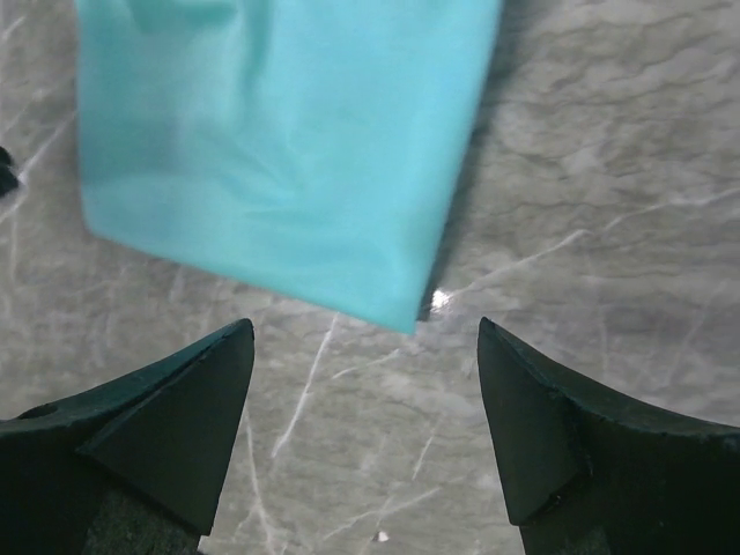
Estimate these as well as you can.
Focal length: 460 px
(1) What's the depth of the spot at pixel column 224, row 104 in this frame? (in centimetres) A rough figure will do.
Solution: 23 cm
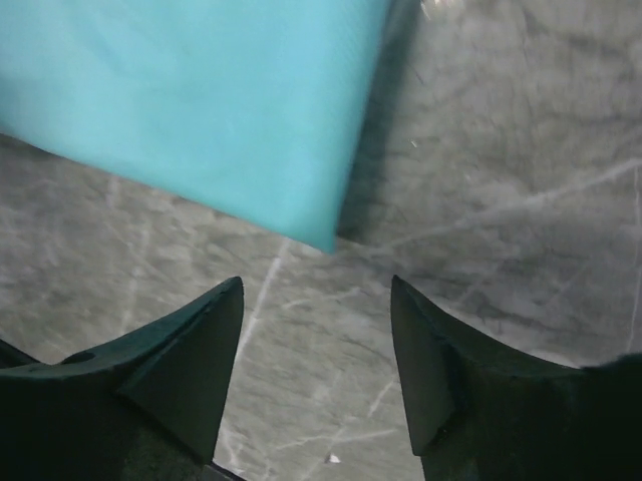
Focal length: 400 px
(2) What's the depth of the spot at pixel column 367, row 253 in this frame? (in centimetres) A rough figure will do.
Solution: 16 cm
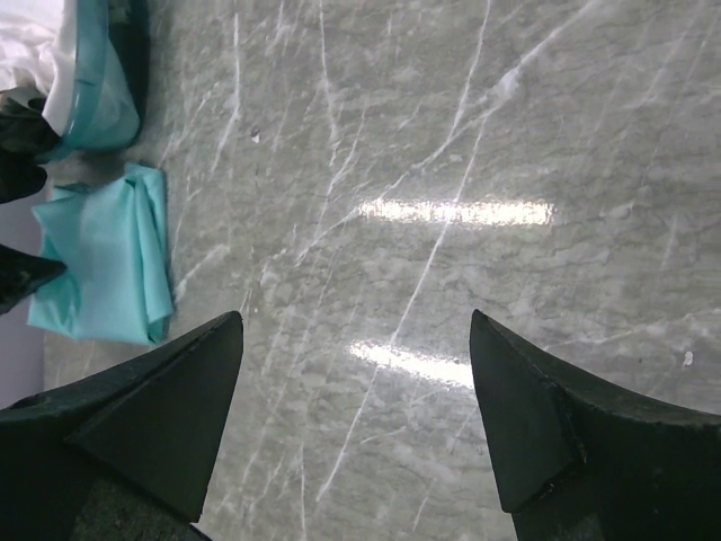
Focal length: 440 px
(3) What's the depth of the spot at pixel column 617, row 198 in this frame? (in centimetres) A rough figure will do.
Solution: 24 cm
